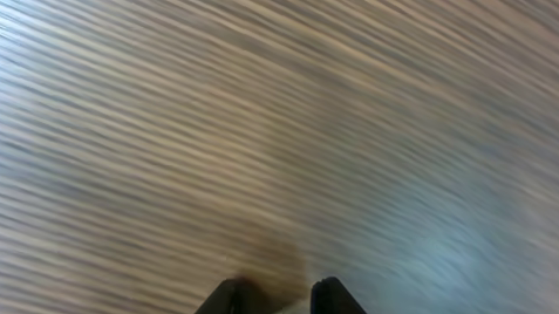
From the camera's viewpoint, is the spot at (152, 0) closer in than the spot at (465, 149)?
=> Yep.
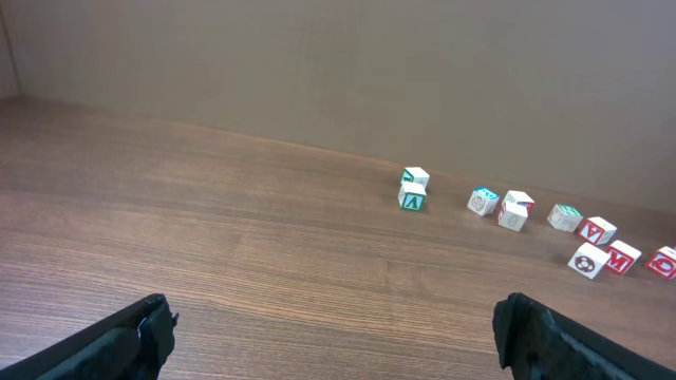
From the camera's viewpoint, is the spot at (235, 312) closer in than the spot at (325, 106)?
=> Yep.
